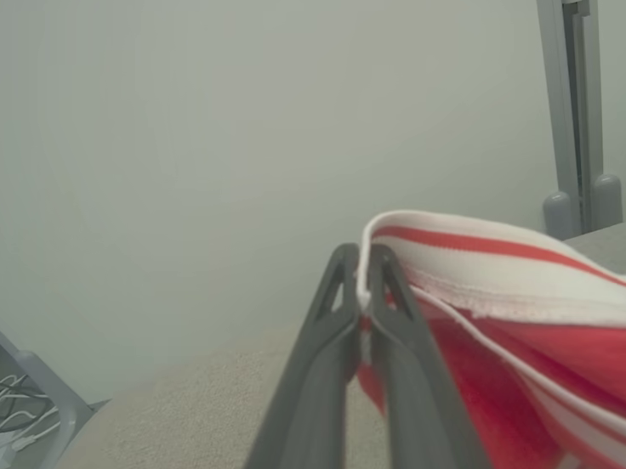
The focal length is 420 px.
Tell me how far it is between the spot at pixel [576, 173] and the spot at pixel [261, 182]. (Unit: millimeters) 448
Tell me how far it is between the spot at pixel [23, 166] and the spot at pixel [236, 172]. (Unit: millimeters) 289
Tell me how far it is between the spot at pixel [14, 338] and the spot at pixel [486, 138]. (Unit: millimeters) 855
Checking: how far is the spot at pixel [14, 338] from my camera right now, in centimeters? 80
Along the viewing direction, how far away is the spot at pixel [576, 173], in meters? 0.55
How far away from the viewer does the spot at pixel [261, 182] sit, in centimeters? 60
